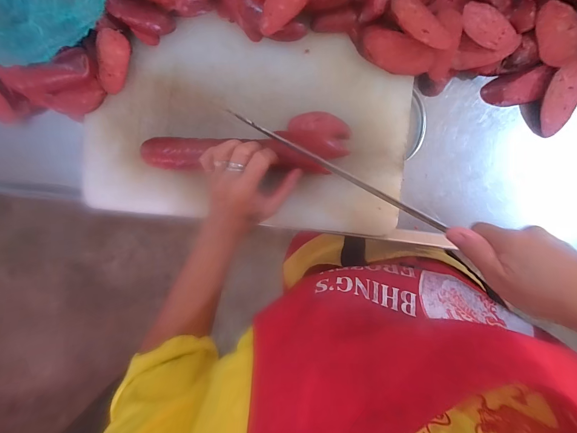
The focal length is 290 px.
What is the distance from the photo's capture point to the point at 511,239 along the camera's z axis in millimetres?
252

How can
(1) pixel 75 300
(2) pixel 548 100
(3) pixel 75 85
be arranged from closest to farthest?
(2) pixel 548 100 → (3) pixel 75 85 → (1) pixel 75 300

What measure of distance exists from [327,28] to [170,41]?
0.702 ft

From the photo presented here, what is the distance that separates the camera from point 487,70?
0.345m

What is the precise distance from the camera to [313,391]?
184 millimetres

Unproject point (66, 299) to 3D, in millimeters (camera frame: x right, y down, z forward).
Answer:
(-1069, 395, 1398)

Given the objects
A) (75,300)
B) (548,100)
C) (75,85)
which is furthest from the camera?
(75,300)

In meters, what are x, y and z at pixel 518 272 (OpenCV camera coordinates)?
(0.189, 0.045, 0.240)

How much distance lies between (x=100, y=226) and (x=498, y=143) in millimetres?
1516

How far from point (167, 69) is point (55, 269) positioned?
1404mm

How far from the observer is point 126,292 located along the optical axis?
4.846ft

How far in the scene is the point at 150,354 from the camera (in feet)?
1.022

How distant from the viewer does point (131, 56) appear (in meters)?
0.382

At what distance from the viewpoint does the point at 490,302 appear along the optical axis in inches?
10.41

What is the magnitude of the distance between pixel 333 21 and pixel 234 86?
14.7 centimetres

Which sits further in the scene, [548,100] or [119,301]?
[119,301]

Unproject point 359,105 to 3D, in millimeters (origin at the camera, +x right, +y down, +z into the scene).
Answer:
(92, -144, 365)

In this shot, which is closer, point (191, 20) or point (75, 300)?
point (191, 20)

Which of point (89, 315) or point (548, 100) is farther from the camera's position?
point (89, 315)

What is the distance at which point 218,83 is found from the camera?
0.378 m

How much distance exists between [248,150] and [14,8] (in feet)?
1.196

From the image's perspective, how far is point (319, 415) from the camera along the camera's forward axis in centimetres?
17.4

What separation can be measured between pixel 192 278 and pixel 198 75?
0.883 feet
